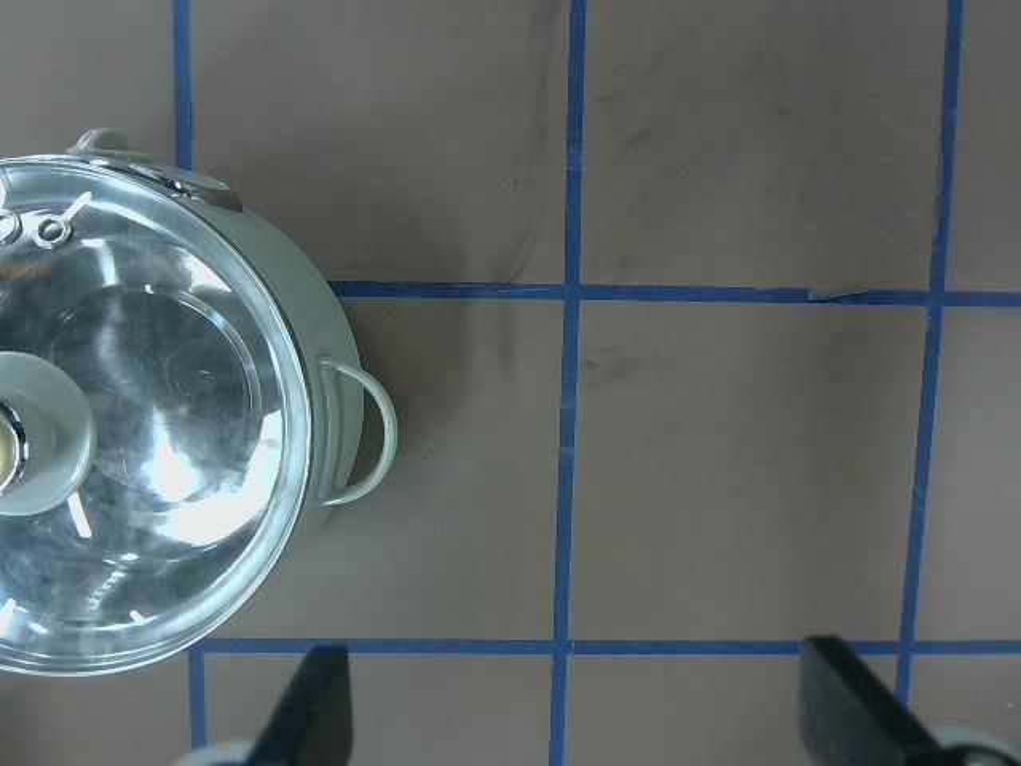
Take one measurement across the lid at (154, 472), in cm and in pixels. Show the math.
Physical size ~ 22.6 cm
Edge pixels: (154, 181), (154, 658)
Size in the image = 658 - 181 = 477 px
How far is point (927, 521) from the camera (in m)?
0.494
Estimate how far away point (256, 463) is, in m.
0.402
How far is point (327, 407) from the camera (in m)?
0.361
